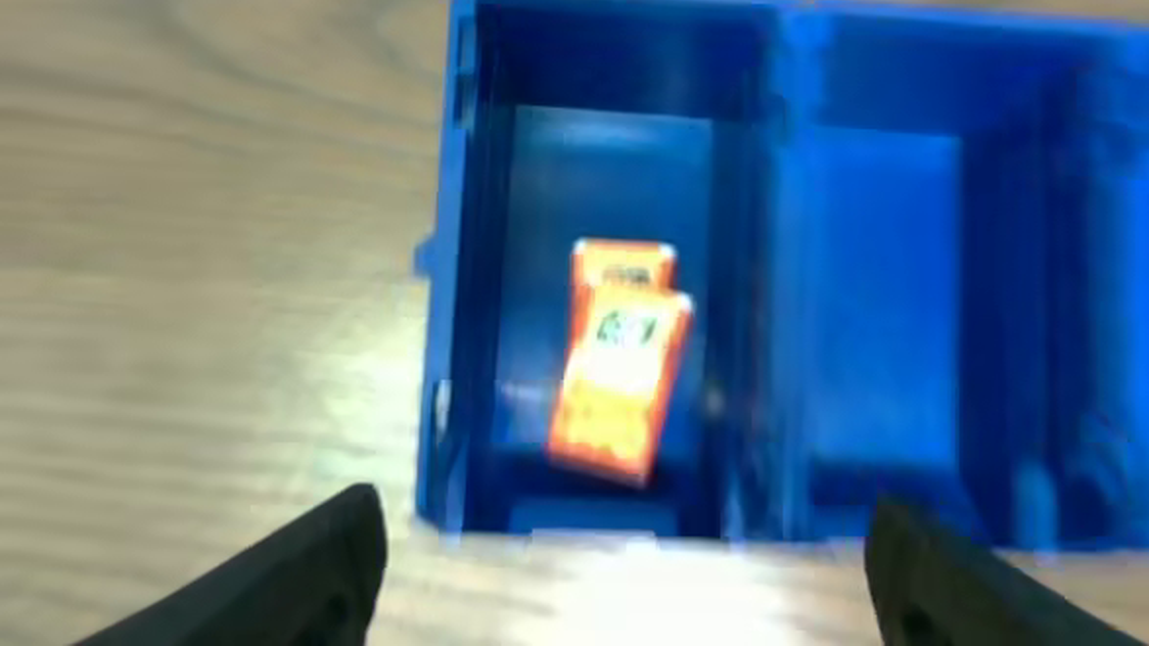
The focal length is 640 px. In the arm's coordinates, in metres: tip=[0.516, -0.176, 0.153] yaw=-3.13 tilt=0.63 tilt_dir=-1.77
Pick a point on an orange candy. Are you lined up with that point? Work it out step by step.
Orange candy: at (633, 320)
Where the gripper would land, going straight down: (582, 456)
Offset right in the image ≈ 0.017 m
Offset up in the image ≈ 0.045 m
Image right, in the arm's axes = (cos(yaw), sin(yaw)) = (cos(-3.13), sin(-3.13)) = (-1.000, -0.012)
Image up, in the arm's axes = (-sin(yaw), cos(yaw)) = (0.012, -1.000)
Move = offset right × image right + offset up × image up = 0.017 × (-1.000, -0.012) + 0.045 × (0.012, -1.000) = (-0.016, -0.045) m
Goal = tip + move = (0.516, -0.176) + (-0.016, -0.045) = (0.500, -0.221) m
Distance to move = √((-0.016)² + (-0.045)²) = 0.048 m
Lined up (within 0.02 m)? 0.048 ≥ 0.02, so no
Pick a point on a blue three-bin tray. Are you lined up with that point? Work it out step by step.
Blue three-bin tray: at (942, 184)
Where the gripper would land, going straight down: (582, 456)
Offset right in the image ≈ 0.153 m
Offset up in the image ≈ 0.111 m
Image right, in the arm's axes = (cos(yaw), sin(yaw)) = (cos(-3.13), sin(-3.13)) = (-1.000, -0.012)
Image up, in the arm's axes = (-sin(yaw), cos(yaw)) = (0.012, -1.000)
Move = offset right × image right + offset up × image up = 0.153 × (-1.000, -0.012) + 0.111 × (0.012, -1.000) = (-0.152, -0.113) m
Goal = tip + move = (0.516, -0.176) + (-0.152, -0.113) = (0.364, -0.289) m
Distance to move = √((-0.152)² + (-0.113)²) = 0.189 m
Lined up (within 0.02 m)? 0.189 ≥ 0.02, so no
